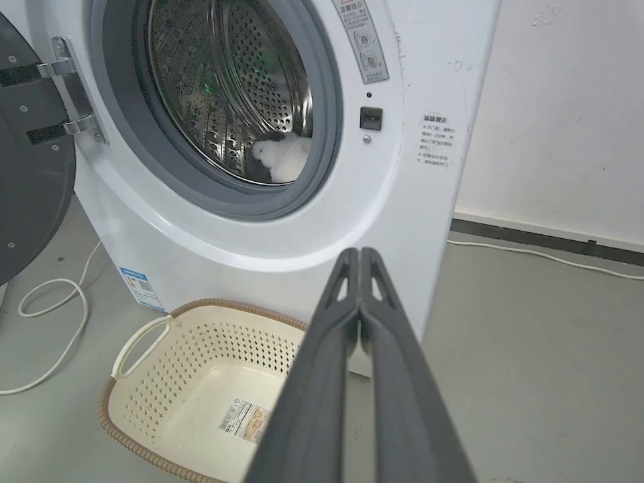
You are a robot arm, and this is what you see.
sensor-to-point (643, 292) distance: 0.72 metres
lens-to-point (334, 155) distance: 0.37 metres
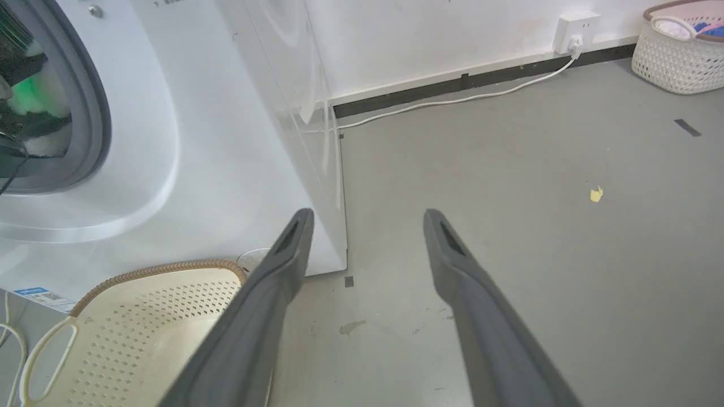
sensor-to-washing machine located at (225, 141) distance: 0.27 metres
lens-to-point (98, 329) distance: 0.42 metres
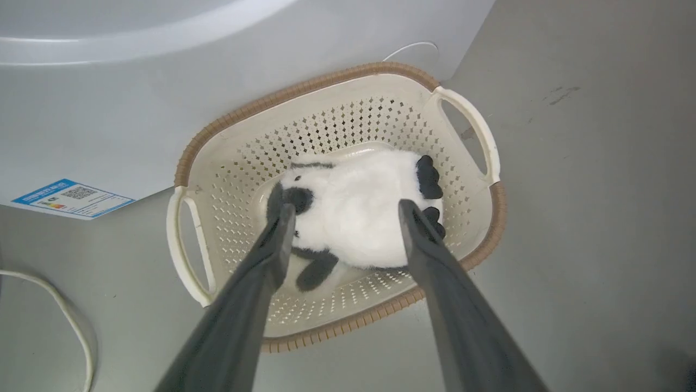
sensor-to-plush located at (354, 234) distance: 0.28 metres
lens-to-point (508, 96) distance: 0.46 metres
